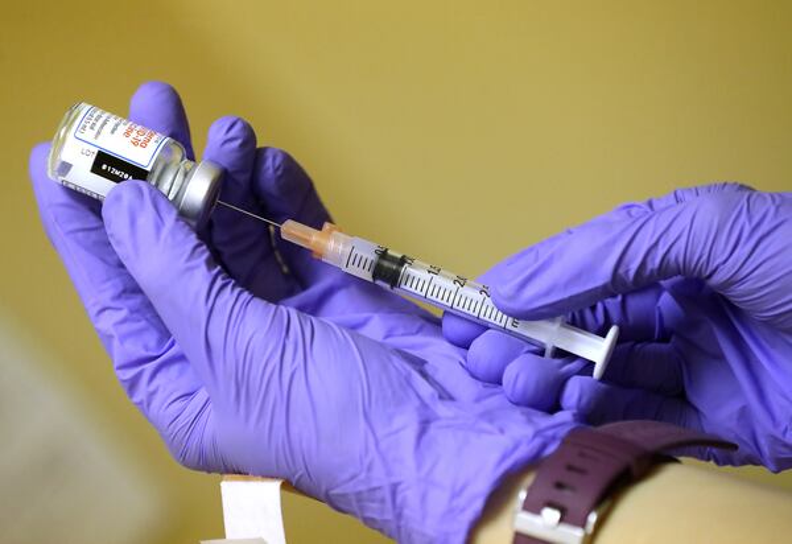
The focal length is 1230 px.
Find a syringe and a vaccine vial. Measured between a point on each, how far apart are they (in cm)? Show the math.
Syringe: at (440, 288), depth ~ 31.6 cm
Vaccine vial: at (130, 157), depth ~ 29.3 cm
Offset across the image ~ 8.1 cm
Depth offset = 31.6 - 29.3 = 2.3 cm
Total distance = sqrt(offset across the image**2 + depth offset**2) = sqrt(8.1**2 + 2.3**2) = 8.4 cm
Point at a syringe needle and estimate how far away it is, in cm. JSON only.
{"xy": [248, 213], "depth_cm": 32.2}
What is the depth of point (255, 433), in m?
0.29
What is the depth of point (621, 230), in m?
0.29
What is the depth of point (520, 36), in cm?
40.0
